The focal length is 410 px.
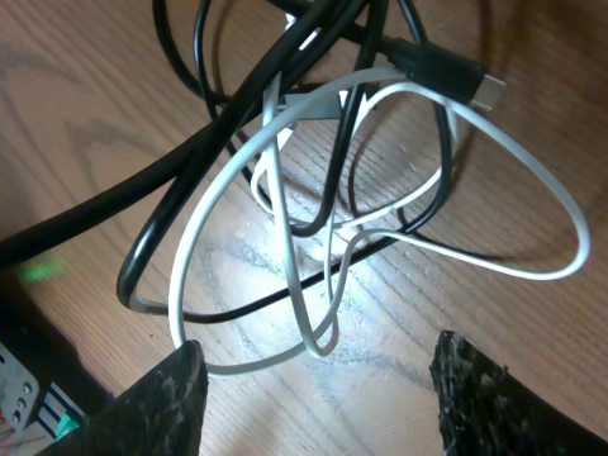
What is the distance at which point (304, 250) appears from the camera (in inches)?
8.71

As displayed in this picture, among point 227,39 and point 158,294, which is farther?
point 158,294

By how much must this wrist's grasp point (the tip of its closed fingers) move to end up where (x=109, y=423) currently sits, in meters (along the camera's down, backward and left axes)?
(-0.006, 0.036, 0.029)

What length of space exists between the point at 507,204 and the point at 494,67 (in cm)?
5.8

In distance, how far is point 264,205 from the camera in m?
0.222

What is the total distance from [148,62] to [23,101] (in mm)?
114

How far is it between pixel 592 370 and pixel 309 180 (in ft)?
0.513

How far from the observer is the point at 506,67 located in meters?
0.166

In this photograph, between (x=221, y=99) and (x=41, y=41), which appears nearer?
(x=221, y=99)

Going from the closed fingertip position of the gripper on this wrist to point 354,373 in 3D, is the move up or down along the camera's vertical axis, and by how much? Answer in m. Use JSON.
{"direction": "down", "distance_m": 0.046}

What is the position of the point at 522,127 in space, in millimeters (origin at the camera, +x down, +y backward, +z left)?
(-42, -168, -91)

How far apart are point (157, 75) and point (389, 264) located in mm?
166

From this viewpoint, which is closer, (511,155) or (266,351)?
(511,155)

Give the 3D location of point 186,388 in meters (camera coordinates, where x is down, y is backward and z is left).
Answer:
(0.032, -0.081, 0.023)

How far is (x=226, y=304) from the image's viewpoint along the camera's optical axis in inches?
9.95

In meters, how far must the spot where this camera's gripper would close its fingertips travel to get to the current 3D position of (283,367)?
0.160

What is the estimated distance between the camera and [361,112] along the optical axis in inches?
7.48

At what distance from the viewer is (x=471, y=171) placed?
180 mm

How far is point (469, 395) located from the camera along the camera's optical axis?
7.4 cm

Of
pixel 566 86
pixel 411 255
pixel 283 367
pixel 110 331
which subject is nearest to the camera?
pixel 566 86

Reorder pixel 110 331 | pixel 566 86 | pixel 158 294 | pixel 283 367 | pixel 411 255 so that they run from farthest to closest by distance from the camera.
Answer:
1. pixel 110 331
2. pixel 158 294
3. pixel 283 367
4. pixel 411 255
5. pixel 566 86

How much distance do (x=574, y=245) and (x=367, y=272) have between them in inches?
3.63

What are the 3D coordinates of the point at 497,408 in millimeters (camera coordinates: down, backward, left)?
(28, -64, -30)

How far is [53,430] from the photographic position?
316mm

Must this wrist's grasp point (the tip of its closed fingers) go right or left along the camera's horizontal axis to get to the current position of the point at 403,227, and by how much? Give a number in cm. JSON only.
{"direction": "right", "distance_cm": 4.7}

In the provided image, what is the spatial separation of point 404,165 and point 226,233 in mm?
109

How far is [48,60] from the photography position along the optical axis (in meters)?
0.263
